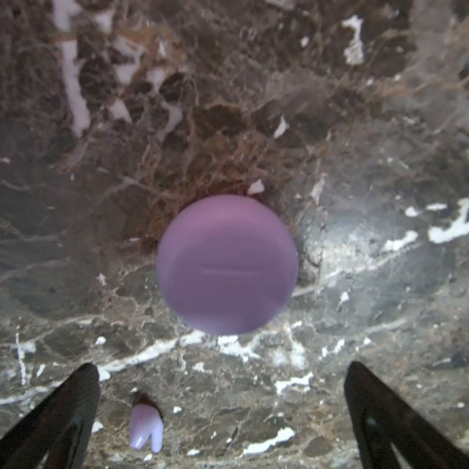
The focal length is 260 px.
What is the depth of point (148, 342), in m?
0.121
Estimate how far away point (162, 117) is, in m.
0.088
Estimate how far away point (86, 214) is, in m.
0.099
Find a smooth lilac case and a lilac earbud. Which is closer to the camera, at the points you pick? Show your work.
Smooth lilac case: at (227, 262), depth ≈ 8.5 cm
Lilac earbud: at (146, 425), depth ≈ 12.7 cm
Compare the depths: 8.5 < 12.7
Closer: smooth lilac case
